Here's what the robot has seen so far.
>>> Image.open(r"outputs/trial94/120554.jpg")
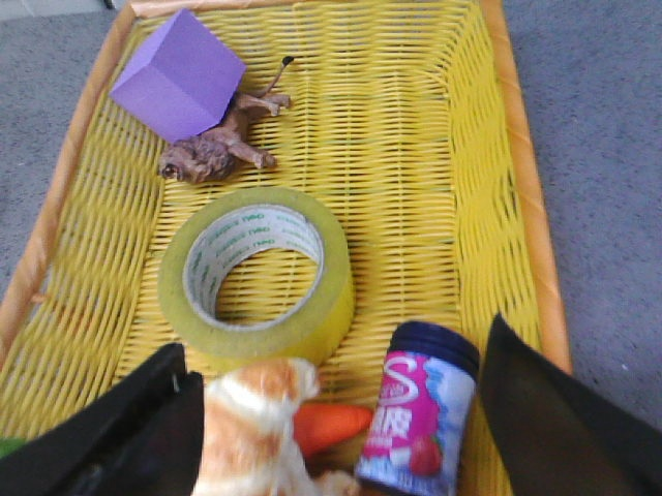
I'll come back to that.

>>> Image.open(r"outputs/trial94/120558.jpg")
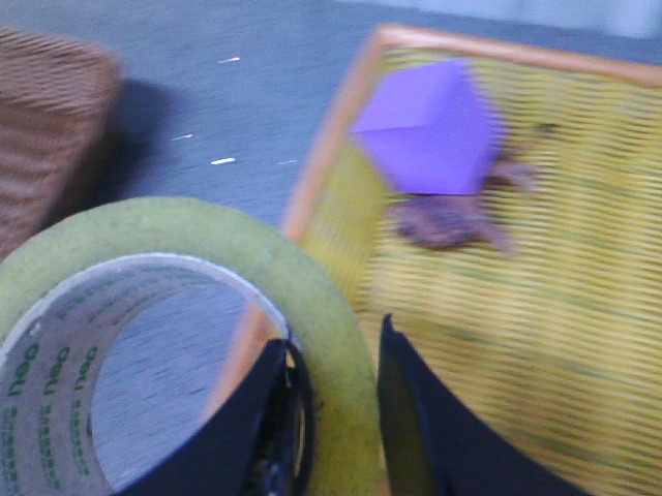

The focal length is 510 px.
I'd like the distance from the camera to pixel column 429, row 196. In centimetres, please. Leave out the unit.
33.2

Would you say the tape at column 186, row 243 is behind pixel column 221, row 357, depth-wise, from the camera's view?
no

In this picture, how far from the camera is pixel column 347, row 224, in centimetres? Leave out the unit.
33.4

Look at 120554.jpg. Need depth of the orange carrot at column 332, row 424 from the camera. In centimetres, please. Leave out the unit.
26.6

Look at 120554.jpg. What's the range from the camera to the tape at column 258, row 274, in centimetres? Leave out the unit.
34.5

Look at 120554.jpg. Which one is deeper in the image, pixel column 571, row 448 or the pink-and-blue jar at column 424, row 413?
pink-and-blue jar at column 424, row 413

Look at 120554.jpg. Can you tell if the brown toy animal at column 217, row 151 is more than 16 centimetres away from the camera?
yes

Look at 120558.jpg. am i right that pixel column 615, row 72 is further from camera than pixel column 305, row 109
no

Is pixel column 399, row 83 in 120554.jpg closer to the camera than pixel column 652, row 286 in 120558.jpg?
no

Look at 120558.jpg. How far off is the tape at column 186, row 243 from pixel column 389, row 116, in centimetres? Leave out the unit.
22.1

